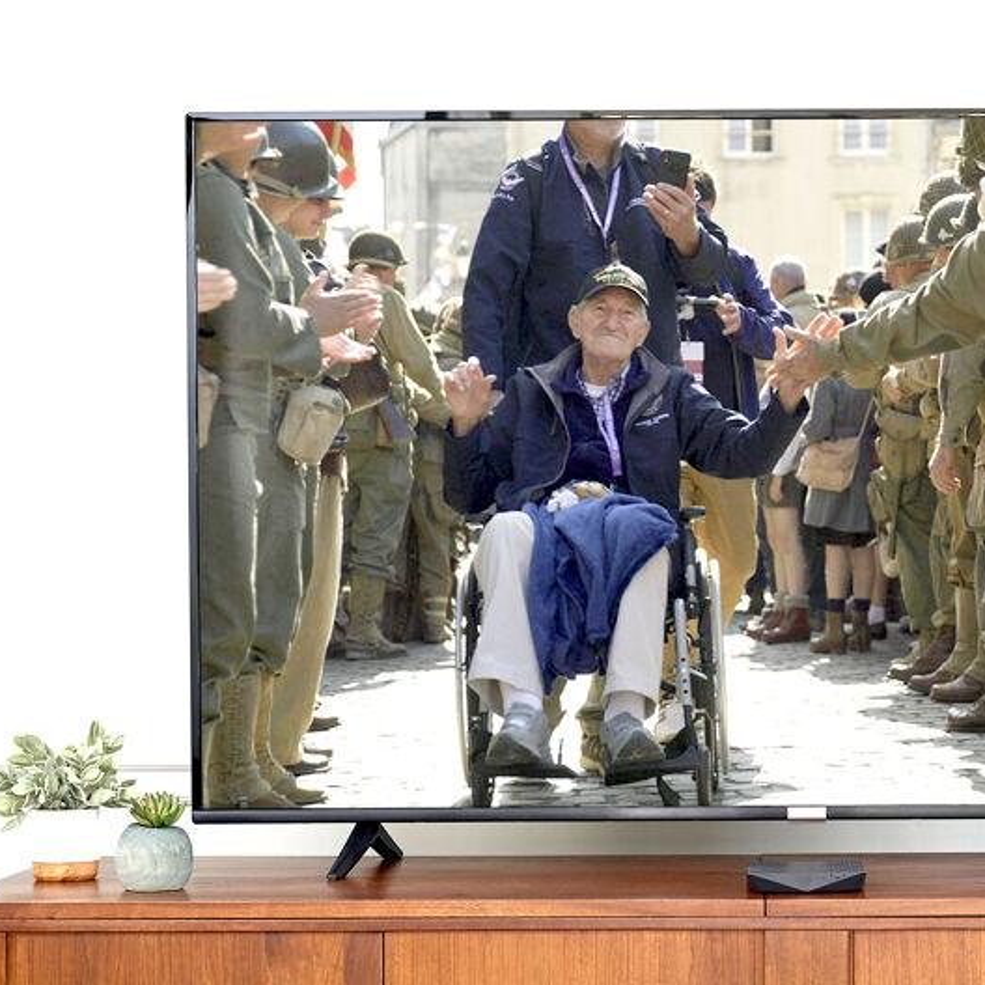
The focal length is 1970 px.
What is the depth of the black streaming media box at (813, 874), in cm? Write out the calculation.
Endpoints: (745, 876), (866, 876)
Real size ≈ 19.8 cm
Size in the image = 866 - 745 = 121 px
Depth = focal length × real size / size in the image = 1970 × 19.8 / 121 = 322.4 cm
